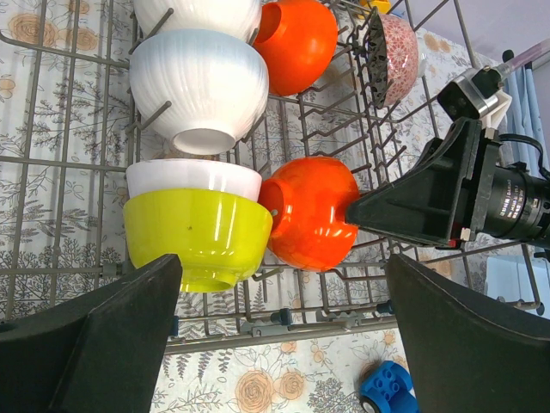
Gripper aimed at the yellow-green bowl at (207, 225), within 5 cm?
No.
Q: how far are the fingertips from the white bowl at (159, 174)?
14.8 cm.
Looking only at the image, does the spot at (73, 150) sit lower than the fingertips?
No.
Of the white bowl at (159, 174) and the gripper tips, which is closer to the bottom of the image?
The gripper tips.
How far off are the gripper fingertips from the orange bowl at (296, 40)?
30.1 cm.
